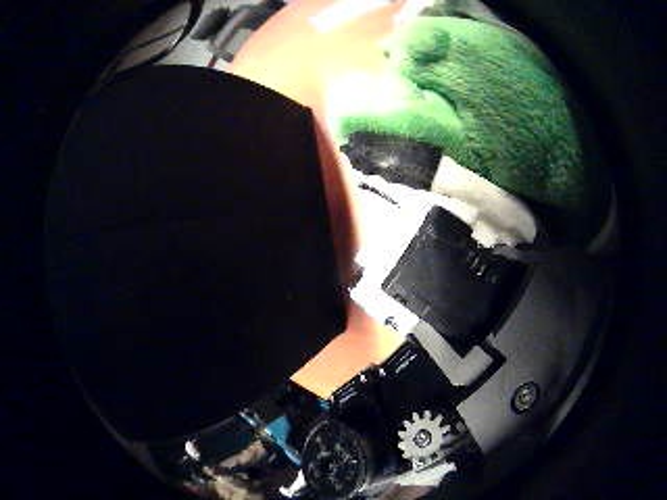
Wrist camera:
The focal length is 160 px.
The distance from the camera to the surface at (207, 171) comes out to 2.7 inches.
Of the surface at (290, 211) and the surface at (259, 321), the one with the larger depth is the surface at (290, 211).
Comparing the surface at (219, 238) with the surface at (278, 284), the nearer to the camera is the surface at (219, 238).
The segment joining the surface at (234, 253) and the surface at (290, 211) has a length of 2.1 inches.
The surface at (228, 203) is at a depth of 3.1 inches.
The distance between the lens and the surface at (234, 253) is 3.2 inches.
